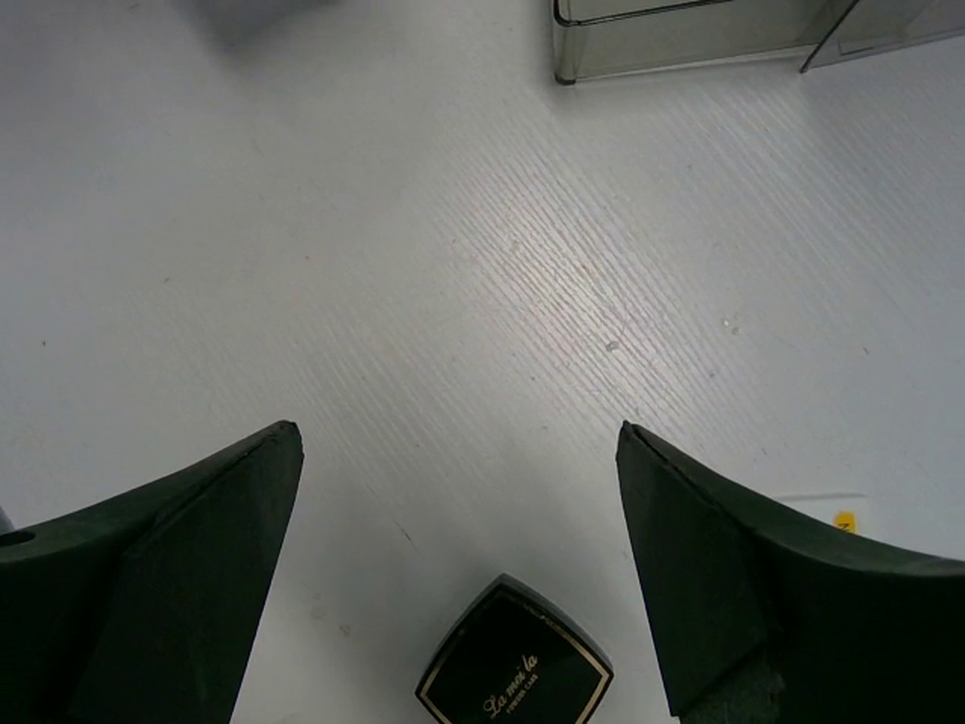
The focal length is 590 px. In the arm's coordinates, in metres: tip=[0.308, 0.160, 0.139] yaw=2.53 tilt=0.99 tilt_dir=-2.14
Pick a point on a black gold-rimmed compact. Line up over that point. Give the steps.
Black gold-rimmed compact: at (514, 664)
Spot straight below the gripper: (485, 434)
Offset right in the picture ≈ 0.014 m
Offset up in the picture ≈ -0.096 m
Picture right, in the arm's axes = (cos(yaw), sin(yaw)) = (cos(2.53), sin(2.53)) = (-0.819, 0.574)
Picture up, in the arm's axes = (-sin(yaw), cos(yaw)) = (-0.574, -0.819)
Move = offset right * picture right + offset up * picture up = 0.014 * (-0.819, 0.574) + (-0.096) * (-0.574, -0.819) = (0.044, 0.087) m
Goal = tip + move = (0.308, 0.160) + (0.044, 0.087) = (0.352, 0.247) m
Length of the move = sqrt(0.044^2 + 0.087^2) = 0.097 m
Lined up before moving (within 0.02 m)? 0.097 >= 0.02, so no
